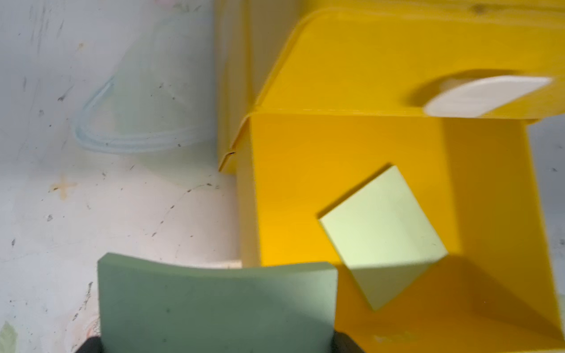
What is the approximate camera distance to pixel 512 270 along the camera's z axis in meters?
0.255

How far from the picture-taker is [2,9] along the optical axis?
9.99 inches

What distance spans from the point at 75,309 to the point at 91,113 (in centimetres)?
17.4

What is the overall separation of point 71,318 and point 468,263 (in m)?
0.335

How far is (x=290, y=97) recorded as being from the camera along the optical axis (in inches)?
5.54

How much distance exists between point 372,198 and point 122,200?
0.726 feet

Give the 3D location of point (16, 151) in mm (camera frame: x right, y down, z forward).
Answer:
(-254, -23, 238)

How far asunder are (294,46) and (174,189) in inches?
8.45

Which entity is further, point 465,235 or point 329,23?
point 465,235

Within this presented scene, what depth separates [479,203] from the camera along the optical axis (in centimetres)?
26.8

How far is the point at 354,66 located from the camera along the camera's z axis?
0.125m

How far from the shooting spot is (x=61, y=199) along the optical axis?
9.65 inches

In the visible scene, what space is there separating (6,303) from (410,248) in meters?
0.341

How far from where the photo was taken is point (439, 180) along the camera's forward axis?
10.95 inches

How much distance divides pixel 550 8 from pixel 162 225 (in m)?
0.272

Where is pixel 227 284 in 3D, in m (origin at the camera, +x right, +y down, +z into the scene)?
(-0.016, 0.029, 0.084)

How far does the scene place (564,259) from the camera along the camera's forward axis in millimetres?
422

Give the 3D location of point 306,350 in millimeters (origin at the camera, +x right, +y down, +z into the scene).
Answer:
(5, 47, 91)

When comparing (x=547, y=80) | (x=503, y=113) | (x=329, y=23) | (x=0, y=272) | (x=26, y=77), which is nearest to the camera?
(x=329, y=23)

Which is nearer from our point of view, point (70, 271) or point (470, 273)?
point (70, 271)

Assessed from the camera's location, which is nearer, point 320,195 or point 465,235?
point 320,195

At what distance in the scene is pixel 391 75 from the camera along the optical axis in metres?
0.134

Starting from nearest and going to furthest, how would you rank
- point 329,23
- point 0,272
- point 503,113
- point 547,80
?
point 329,23 < point 547,80 < point 503,113 < point 0,272
